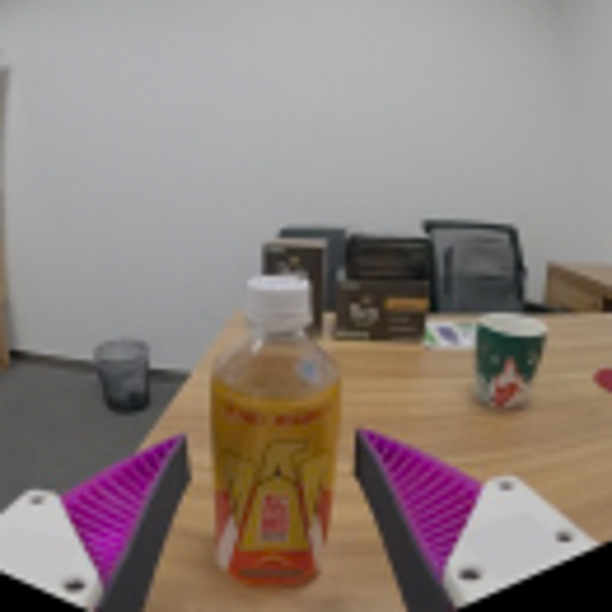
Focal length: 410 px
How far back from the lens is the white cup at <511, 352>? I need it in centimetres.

39.8 cm or so.

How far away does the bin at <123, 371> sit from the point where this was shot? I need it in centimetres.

Maybe 159.1 cm.

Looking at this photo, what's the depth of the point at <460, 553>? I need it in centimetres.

The depth is 7.0 cm.

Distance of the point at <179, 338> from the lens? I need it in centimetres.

191.9 cm.

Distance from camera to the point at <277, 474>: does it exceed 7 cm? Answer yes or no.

Yes

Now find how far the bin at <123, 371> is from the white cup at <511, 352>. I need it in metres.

They're about 1.564 m apart.

